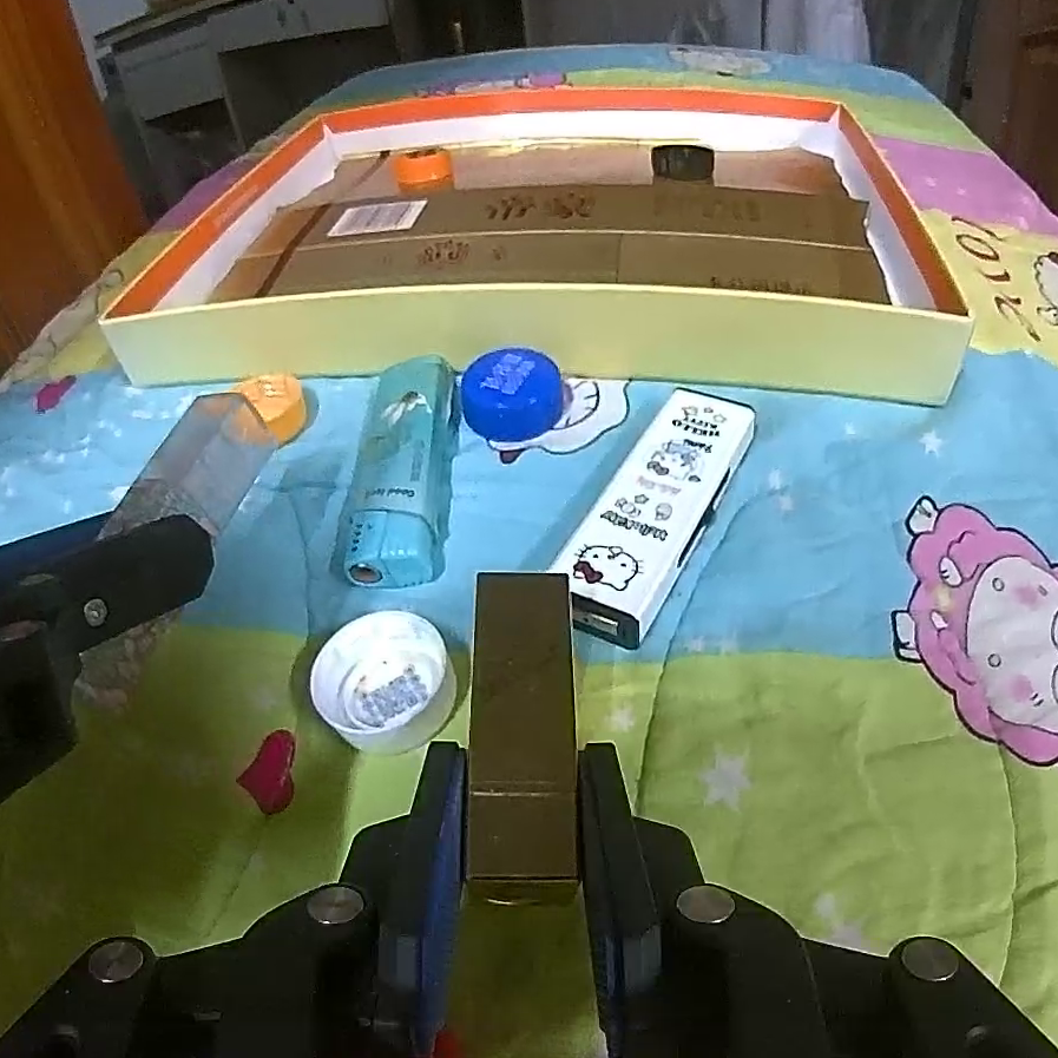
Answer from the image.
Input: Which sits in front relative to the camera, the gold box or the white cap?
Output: The gold box.
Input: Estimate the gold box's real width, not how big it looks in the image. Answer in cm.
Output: 1.8 centimetres.
